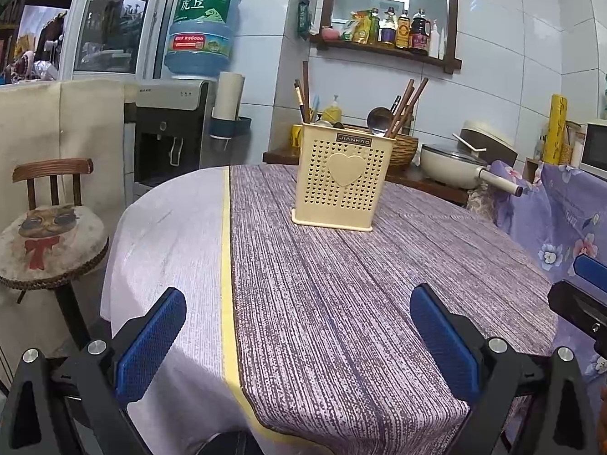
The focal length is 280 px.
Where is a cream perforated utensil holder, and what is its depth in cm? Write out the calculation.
Pixel: (342, 176)
Endpoints: (297, 173), (383, 184)
Size in pixels = sqrt((383 - 297)^2 + (184 - 173)^2) = 87 px
True size: about 13.3 cm
Distance from the camera = focal length * true size / size in pixels = 280 * 13.3 / 87 = 42.8 cm
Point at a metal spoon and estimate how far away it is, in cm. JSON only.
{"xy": [380, 120], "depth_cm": 42.7}
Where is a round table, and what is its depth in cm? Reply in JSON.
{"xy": [343, 290], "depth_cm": 28.5}
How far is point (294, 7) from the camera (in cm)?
95.1
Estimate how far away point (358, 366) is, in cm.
18.7
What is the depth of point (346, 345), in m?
0.209
